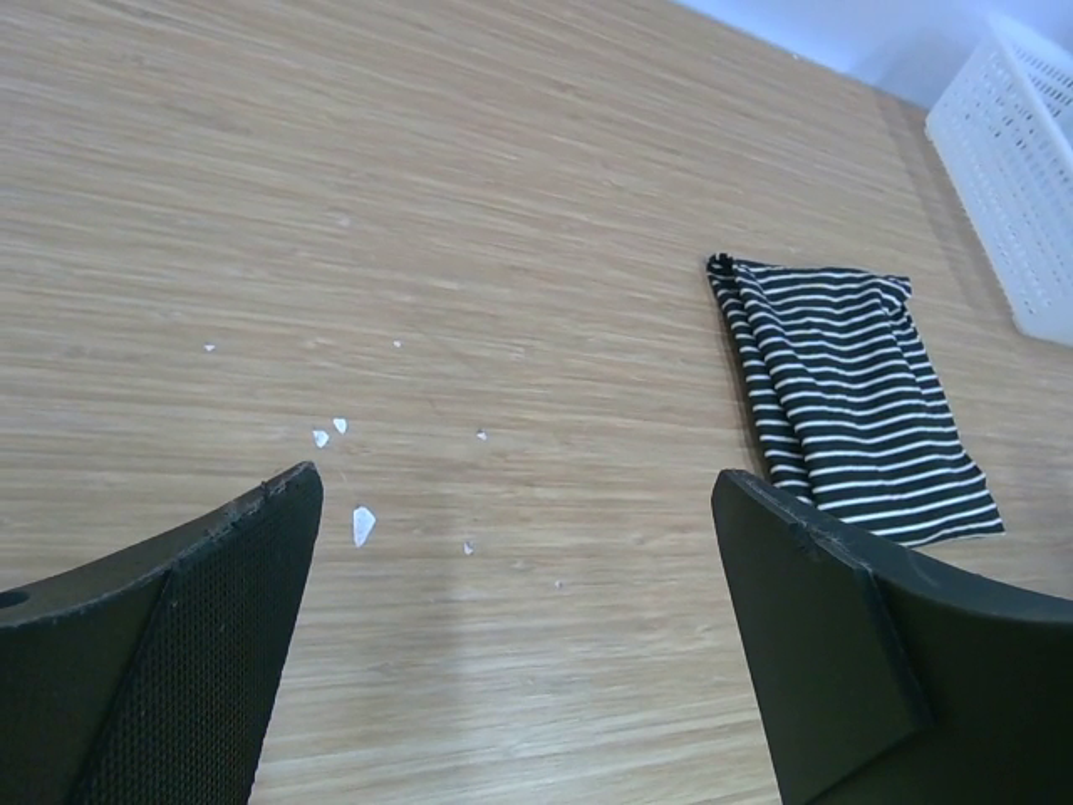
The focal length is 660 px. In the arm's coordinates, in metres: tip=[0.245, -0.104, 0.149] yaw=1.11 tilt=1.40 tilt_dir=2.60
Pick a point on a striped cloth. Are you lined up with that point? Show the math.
Striped cloth: pixel (850, 411)
Going straight down, the gripper lands at: (382, 610)
Offset right in the picture: about 0.269 m
Offset up in the picture: about 0.135 m
Picture right, in the arm's axes = (cos(yaw), sin(yaw)) = (cos(1.11), sin(1.11)) = (0.445, 0.896)
Picture up, in the arm's axes = (-sin(yaw), cos(yaw)) = (-0.896, 0.445)
Move = offset right * picture right + offset up * picture up = 0.269 * (0.445, 0.896) + 0.135 * (-0.896, 0.445) = (-0.001, 0.301) m
Goal = tip + move = (0.245, -0.104) + (-0.001, 0.301) = (0.244, 0.197) m
Distance to move = sqrt((-0.001)^2 + 0.301^2) = 0.301 m
Lined up (within 0.02 m)? 0.301 >= 0.02, so no
